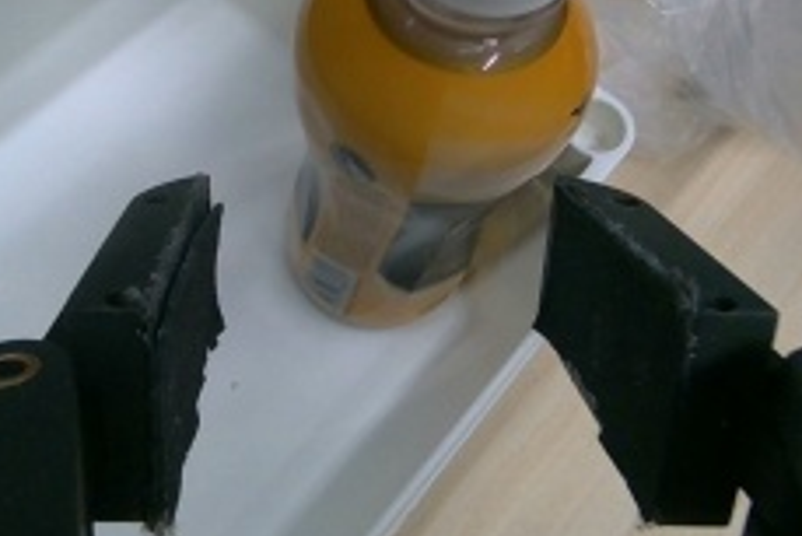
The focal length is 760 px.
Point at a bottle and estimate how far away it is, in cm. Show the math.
Position in the image: (446, 61)
Opposite edges: (297, 53), (595, 70)
Apparent size = √((595 - 297)² + (70 - 53)²) = 298 px
Real size ≈ 5.4 cm
Depth = focal length × real size / apparent size = 760 × 5.4 / 298 = 13.8 cm
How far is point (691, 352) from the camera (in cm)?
7.1
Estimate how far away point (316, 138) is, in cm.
15.3
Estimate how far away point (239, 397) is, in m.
0.239
